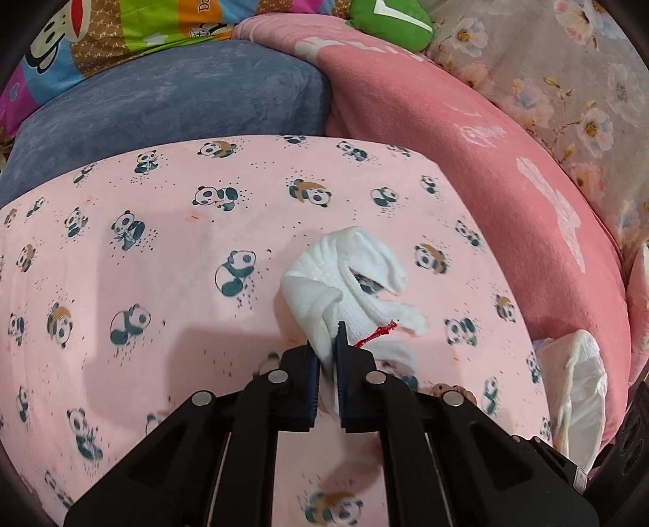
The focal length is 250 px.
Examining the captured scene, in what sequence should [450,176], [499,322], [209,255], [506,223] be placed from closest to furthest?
[209,255]
[499,322]
[506,223]
[450,176]

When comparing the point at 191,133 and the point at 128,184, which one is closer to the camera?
the point at 128,184

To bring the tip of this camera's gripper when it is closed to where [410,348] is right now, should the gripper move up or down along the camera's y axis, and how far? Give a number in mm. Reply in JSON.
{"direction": "down", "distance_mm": 21}

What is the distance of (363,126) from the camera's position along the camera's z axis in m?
0.412

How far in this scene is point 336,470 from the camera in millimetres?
107

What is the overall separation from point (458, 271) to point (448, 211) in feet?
0.253

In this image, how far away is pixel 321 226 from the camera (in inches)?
7.20

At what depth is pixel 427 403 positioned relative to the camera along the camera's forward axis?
0.068 meters

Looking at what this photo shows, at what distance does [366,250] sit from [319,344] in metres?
0.073

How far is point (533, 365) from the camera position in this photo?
181 millimetres

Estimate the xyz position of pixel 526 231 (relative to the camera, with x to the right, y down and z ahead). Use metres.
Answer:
(0.278, -0.049, 0.270)

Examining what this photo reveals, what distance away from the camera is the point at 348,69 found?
0.359 m

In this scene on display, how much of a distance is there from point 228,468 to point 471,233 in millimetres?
281

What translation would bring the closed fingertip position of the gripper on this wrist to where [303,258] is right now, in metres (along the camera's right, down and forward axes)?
(-0.014, -0.039, 0.005)

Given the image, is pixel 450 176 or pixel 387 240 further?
pixel 450 176

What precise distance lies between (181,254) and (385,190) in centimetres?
18.3

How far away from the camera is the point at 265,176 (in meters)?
0.193

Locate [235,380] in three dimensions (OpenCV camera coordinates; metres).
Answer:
(-0.051, 0.062, 0.118)

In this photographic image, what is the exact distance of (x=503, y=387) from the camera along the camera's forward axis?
6.30 inches

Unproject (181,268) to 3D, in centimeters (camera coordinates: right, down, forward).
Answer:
(-9.4, 0.2, 13.7)

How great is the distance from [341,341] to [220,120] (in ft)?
1.313

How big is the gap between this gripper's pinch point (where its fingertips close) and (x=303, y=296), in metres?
0.027

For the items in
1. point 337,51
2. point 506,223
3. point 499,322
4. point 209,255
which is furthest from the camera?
point 337,51

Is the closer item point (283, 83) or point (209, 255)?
point (209, 255)

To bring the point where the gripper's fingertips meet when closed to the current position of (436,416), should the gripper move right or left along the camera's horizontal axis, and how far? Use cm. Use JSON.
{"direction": "right", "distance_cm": 3.2}

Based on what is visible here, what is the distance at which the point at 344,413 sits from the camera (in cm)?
6.5

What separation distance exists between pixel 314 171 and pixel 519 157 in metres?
0.430
